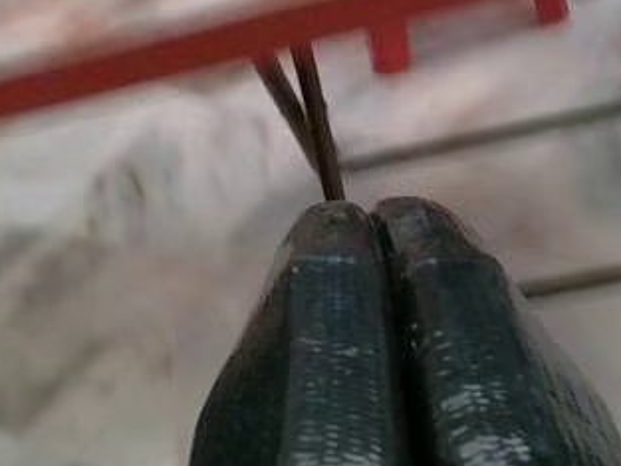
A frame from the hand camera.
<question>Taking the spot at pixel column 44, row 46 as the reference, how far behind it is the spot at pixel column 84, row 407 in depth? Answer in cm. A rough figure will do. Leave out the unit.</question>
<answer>83</answer>
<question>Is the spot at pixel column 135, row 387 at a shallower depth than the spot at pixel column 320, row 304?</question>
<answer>No.</answer>
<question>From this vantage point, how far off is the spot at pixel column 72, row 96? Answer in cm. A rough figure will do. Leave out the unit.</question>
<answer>21</answer>
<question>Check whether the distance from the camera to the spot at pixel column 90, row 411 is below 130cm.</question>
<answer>Yes.</answer>
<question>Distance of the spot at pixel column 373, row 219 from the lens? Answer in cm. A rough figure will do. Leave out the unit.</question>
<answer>9</answer>
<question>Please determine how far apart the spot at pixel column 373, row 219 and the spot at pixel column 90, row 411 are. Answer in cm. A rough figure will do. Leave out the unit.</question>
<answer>100</answer>
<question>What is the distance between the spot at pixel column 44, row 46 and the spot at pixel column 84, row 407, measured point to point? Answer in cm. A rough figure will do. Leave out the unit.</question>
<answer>90</answer>
